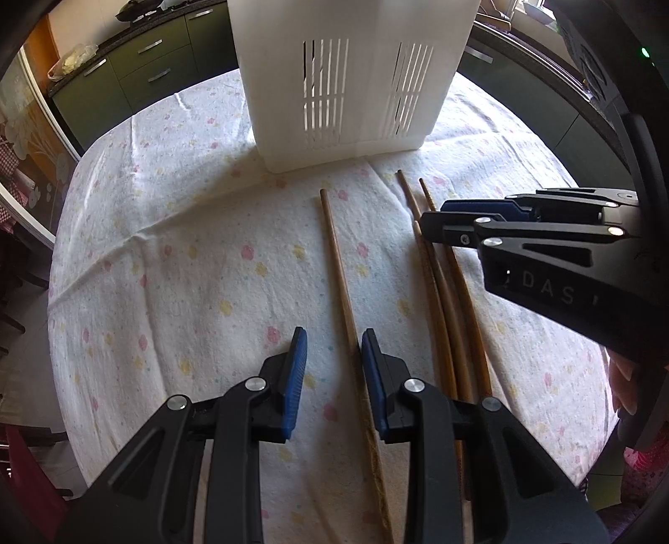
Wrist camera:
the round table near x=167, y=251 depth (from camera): 0.143 meters
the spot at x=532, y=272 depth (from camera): 0.061 meters
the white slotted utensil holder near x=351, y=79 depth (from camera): 0.115 meters
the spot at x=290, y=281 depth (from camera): 0.140 meters
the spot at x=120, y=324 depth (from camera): 0.122 meters
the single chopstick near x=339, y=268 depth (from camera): 0.142 meters
